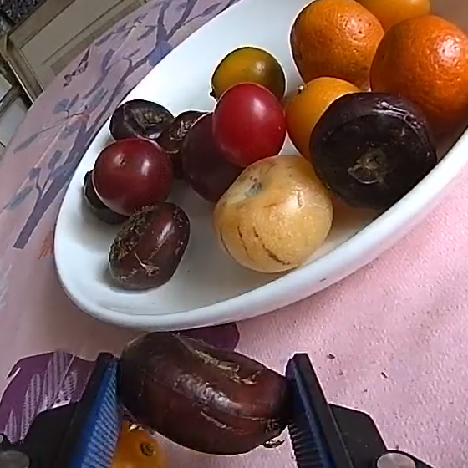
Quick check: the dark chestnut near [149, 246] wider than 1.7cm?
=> yes
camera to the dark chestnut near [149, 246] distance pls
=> It's 21.5cm away.
